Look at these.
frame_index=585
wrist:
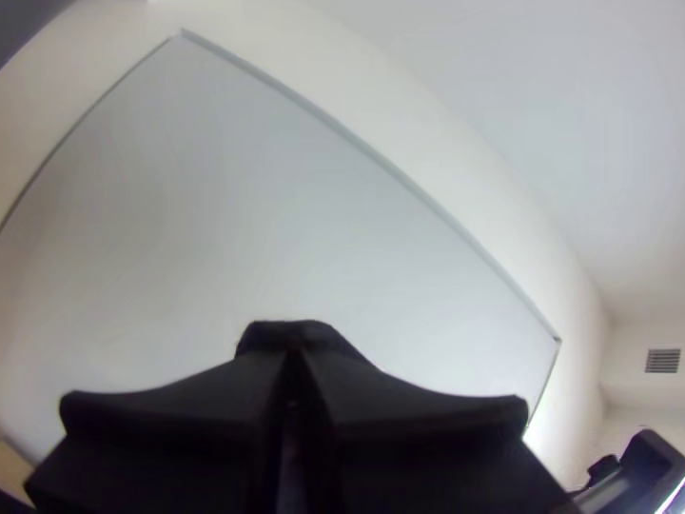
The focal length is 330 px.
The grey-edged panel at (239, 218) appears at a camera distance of 77.2 centimetres.
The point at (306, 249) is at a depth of 82.2 centimetres.
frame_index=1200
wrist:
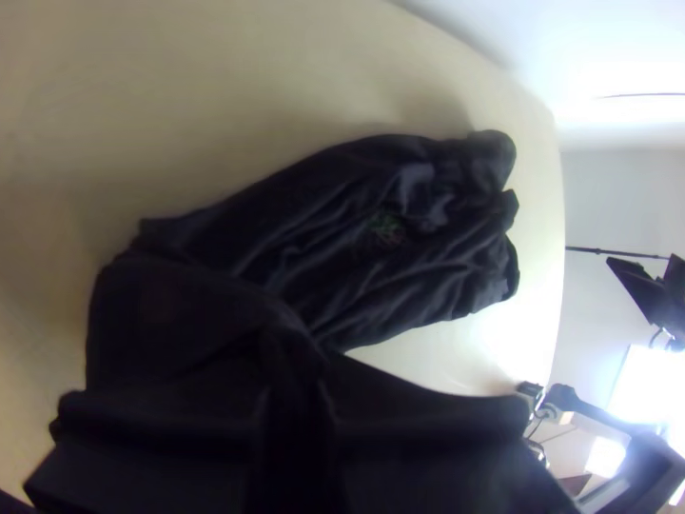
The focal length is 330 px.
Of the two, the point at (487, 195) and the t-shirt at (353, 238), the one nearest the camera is the t-shirt at (353, 238).
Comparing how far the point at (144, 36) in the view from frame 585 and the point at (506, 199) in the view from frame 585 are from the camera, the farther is the point at (506, 199) in the view from frame 585.
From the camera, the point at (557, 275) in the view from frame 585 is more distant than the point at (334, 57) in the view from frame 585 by 26.9 centimetres.
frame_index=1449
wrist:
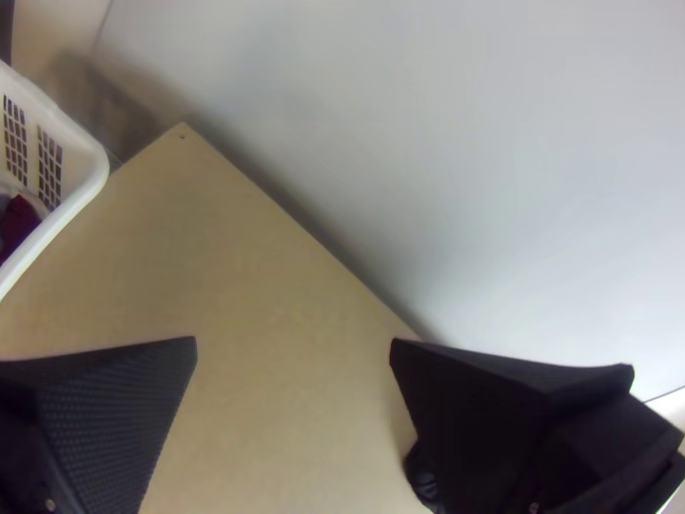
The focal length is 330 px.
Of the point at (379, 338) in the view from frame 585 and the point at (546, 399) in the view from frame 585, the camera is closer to the point at (379, 338) in the view from frame 585.
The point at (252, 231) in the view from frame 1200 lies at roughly 22.1 centimetres from the camera.
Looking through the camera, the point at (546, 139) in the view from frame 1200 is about 64.3 centimetres away.
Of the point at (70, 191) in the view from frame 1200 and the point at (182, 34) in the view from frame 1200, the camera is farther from the point at (182, 34) in the view from frame 1200.
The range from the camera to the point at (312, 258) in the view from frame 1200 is 25.8 centimetres.
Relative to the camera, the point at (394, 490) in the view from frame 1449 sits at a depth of 45.8 centimetres.
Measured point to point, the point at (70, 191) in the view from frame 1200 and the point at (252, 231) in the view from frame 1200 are 13.5 centimetres apart.
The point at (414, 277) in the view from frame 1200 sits 33.4 centimetres from the camera.
